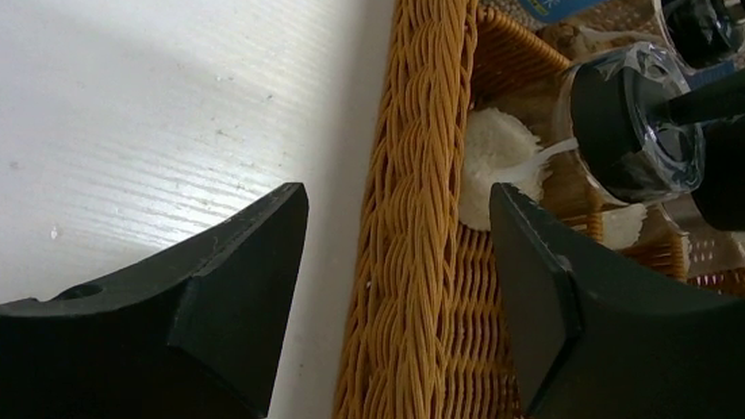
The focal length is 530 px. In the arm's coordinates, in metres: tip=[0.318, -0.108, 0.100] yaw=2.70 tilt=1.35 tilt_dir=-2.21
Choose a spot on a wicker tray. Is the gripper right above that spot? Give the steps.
Wicker tray: at (427, 384)
Spot straight below the gripper: (262, 241)
Offset right in the picture ~ 0.036 m
Offset up in the picture ~ -0.051 m
Picture right, in the arm's axes = (cos(yaw), sin(yaw)) = (cos(2.70), sin(2.70)) = (-0.904, 0.427)
Picture up, in the arm's axes = (-sin(yaw), cos(yaw)) = (-0.427, -0.904)
Move = offset right * picture right + offset up * picture up = 0.036 * (-0.904, 0.427) + (-0.051) * (-0.427, -0.904) = (-0.011, 0.061) m
Target = tip + move = (0.318, -0.108) + (-0.011, 0.061) = (0.307, -0.047) m
Length of the move = sqrt((-0.011)**2 + 0.061**2) = 0.062 m
Lined up (within 0.02 m)? 0.062 >= 0.02, so no
